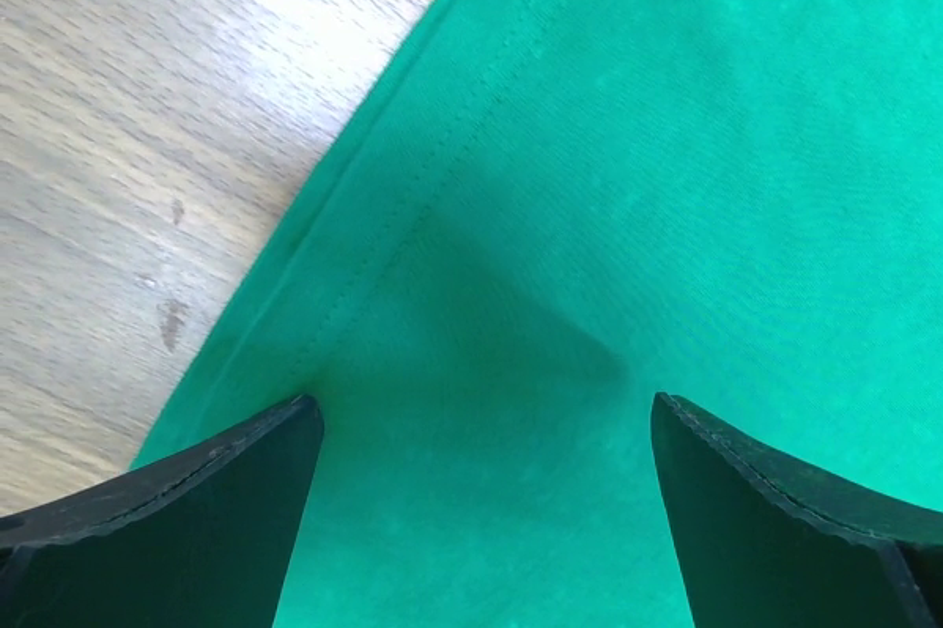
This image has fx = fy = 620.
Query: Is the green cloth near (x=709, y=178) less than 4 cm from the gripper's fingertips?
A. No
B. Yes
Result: A
